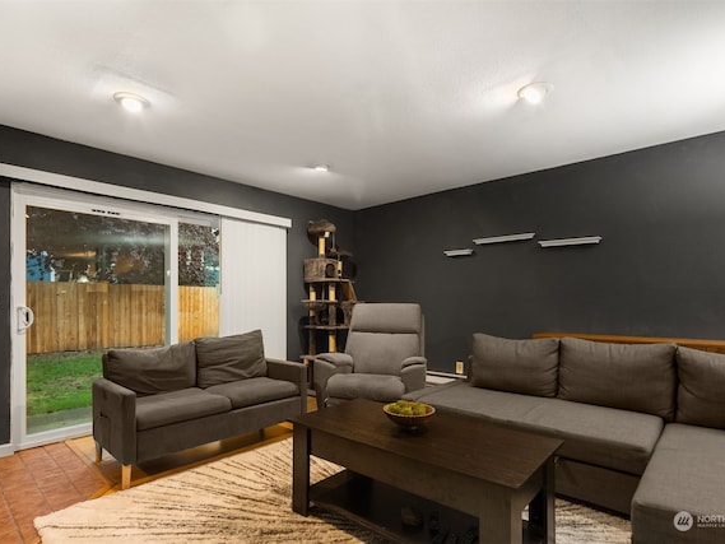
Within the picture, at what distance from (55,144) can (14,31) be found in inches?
61.7

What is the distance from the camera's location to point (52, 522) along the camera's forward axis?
208 centimetres

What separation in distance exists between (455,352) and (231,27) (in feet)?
13.0

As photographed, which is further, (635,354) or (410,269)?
(410,269)

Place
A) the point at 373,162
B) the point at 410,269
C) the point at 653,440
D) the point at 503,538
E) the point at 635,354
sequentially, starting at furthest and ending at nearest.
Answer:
1. the point at 410,269
2. the point at 373,162
3. the point at 635,354
4. the point at 653,440
5. the point at 503,538

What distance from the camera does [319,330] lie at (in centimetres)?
552

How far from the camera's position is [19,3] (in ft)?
6.01

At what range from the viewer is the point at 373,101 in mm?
2764

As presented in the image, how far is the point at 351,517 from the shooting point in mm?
1907

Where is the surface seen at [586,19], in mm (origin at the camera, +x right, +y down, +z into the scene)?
(1081, -1216, 1974)

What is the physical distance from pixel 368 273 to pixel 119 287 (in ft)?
10.3

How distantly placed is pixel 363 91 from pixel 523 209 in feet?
8.21

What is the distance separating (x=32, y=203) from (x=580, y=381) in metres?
4.35

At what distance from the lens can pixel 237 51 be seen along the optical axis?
220 centimetres

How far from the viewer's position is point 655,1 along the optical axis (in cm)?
186

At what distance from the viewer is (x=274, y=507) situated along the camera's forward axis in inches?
88.0

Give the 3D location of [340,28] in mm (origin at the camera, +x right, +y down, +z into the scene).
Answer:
(-107, -1204, 2019)

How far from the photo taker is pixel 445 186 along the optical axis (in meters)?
4.90

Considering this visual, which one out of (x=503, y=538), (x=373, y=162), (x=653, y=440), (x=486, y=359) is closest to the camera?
(x=503, y=538)

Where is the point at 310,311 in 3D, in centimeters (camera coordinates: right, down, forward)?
(-68, 51, 529)

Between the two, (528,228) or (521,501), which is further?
(528,228)

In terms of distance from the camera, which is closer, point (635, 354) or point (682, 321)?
point (635, 354)

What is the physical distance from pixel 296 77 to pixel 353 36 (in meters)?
0.52
